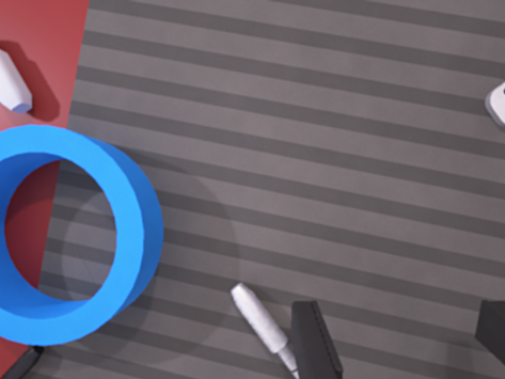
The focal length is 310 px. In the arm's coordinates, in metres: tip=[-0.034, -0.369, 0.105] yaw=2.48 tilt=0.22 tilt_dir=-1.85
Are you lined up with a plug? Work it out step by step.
Plug: pixel (264, 326)
Spot straight below the gripper: (371, 293)
Gap right in the picture ≈ -0.053 m
Gap up in the picture ≈ -0.013 m
Picture right, in the arm's axes = (cos(yaw), sin(yaw)) = (cos(2.48), sin(2.48)) = (-0.789, 0.614)
Picture up, in the arm's axes = (-sin(yaw), cos(yaw)) = (-0.614, -0.789)
Move = gap right × picture right + gap up × picture up = -0.053 × (-0.789, 0.614) + (-0.013) × (-0.614, -0.789) = (0.050, -0.022) m
Target = tip + move = (-0.034, -0.369) + (0.050, -0.022) = (0.016, -0.391) m
Length of the move = √(0.050² + (-0.022)²) = 0.055 m
Lined up (within 0.02 m)? 0.055 ≥ 0.02, so no
